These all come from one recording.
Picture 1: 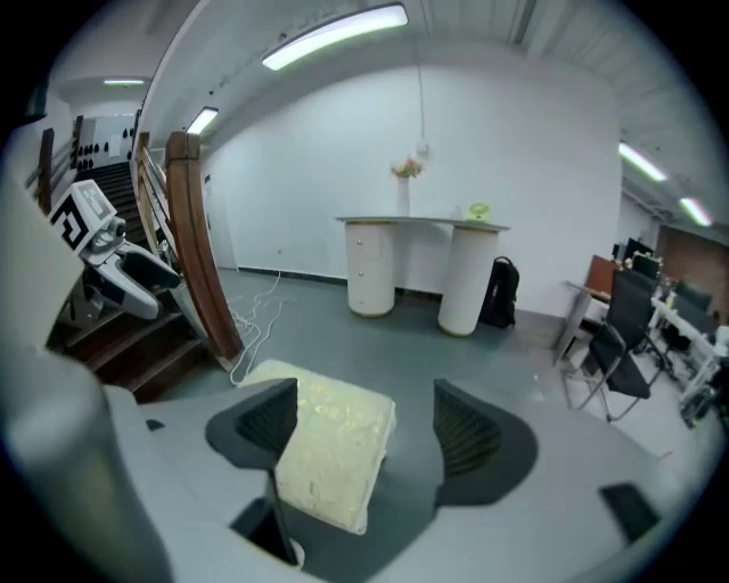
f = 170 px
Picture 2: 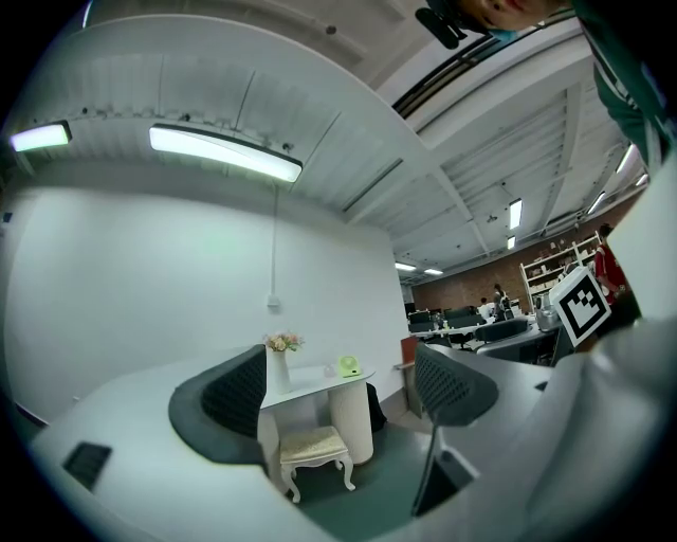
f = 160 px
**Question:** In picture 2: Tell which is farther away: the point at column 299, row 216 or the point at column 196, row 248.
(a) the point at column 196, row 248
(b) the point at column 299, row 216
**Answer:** (b)

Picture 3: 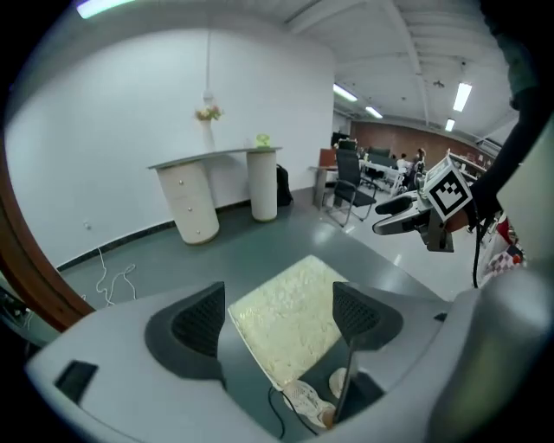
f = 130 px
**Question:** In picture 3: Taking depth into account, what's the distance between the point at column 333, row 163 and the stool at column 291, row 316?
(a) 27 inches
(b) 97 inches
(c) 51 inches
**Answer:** (b)

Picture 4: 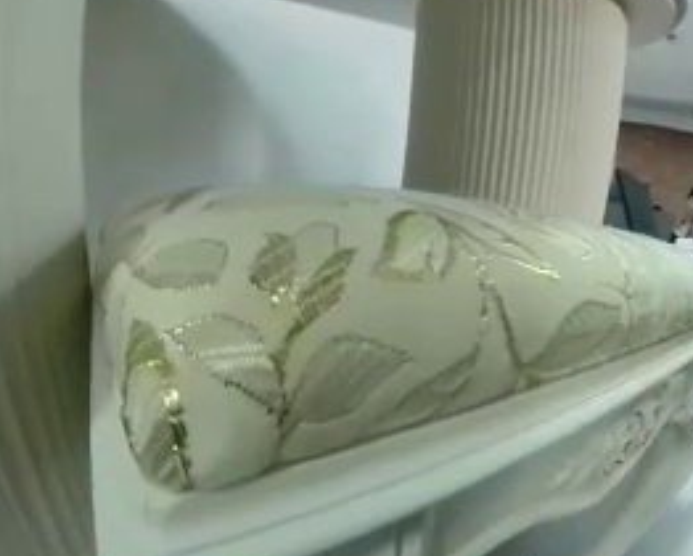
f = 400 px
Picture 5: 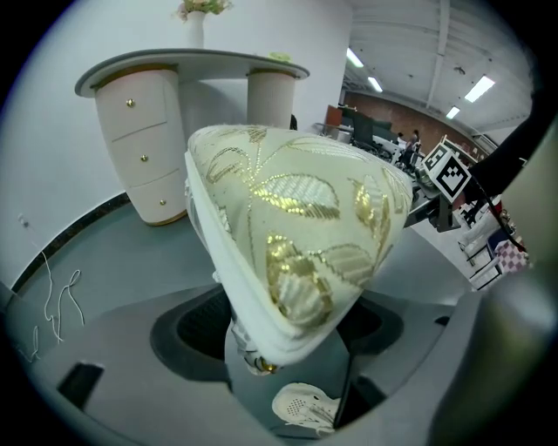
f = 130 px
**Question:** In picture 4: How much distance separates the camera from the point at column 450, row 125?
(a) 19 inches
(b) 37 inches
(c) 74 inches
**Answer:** (a)

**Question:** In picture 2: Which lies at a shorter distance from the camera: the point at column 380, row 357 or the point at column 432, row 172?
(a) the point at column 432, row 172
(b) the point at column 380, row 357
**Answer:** (a)

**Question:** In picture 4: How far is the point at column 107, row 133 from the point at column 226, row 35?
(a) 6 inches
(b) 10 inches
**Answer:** (b)

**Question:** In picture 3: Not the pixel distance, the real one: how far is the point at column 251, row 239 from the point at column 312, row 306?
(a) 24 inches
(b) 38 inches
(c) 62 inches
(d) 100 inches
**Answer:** (b)

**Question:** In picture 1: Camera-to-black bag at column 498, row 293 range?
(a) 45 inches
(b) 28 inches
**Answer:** (a)

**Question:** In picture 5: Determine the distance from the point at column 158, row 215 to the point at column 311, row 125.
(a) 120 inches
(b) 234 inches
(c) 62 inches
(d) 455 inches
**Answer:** (c)

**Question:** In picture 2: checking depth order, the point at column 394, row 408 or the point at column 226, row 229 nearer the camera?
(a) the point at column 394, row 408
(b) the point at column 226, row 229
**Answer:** (b)

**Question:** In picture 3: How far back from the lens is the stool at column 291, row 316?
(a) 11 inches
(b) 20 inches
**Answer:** (a)

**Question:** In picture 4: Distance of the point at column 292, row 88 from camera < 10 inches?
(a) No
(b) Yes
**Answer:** (a)

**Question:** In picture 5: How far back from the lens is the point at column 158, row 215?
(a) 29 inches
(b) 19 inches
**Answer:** (a)

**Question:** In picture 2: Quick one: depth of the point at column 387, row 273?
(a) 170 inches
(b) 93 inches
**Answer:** (b)

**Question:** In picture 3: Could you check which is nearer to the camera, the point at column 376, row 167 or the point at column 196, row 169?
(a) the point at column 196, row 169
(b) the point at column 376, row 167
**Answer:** (a)

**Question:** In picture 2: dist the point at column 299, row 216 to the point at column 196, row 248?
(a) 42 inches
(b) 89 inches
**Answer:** (a)

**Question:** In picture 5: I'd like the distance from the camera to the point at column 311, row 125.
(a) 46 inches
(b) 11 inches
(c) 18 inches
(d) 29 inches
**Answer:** (a)

